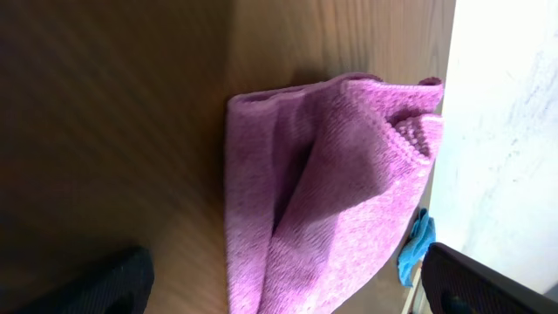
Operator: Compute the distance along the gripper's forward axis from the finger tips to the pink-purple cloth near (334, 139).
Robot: 3.1 centimeters.
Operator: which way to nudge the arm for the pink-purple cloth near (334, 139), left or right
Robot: Right.
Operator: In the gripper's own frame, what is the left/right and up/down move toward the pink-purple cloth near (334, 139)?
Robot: Right: 2.1 centimeters, then up: 3.0 centimeters.
